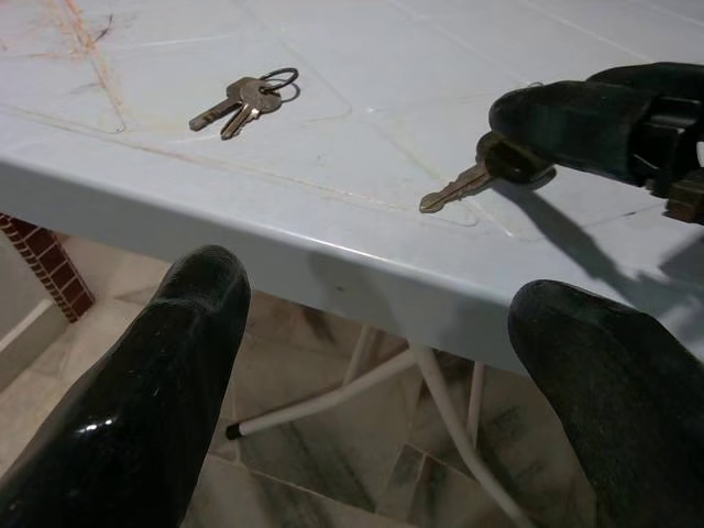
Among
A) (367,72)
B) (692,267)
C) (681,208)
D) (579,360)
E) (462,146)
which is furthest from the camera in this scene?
(367,72)

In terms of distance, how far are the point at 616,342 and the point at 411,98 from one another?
0.203m

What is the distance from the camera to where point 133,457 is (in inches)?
2.17

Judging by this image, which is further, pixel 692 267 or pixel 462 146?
pixel 462 146

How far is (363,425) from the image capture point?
83.2 cm

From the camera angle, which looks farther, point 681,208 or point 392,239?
point 392,239

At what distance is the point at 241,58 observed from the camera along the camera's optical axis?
10.37 inches

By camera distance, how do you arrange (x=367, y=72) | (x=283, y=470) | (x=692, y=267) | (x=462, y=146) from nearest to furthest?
(x=692, y=267), (x=462, y=146), (x=367, y=72), (x=283, y=470)

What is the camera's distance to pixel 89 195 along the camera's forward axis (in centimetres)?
19.1

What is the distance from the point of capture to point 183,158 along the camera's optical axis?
19.9cm

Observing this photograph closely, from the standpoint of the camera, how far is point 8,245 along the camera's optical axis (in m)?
0.775

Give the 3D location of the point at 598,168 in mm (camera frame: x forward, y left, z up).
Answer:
(144, -81, 31)

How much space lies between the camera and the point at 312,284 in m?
0.185

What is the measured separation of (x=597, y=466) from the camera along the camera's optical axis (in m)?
0.072

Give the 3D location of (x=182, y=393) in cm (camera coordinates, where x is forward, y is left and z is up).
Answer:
(6.4, 2.5, -1.9)

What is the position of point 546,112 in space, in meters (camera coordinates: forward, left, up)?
(0.156, -0.068, 0.053)

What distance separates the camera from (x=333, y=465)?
0.794 m

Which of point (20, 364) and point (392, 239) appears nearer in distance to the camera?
point (392, 239)

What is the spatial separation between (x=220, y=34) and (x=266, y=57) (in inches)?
1.80

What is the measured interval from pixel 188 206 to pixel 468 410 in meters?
0.736

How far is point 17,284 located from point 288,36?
0.801 metres

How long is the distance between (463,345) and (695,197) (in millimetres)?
93

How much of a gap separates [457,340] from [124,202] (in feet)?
0.493
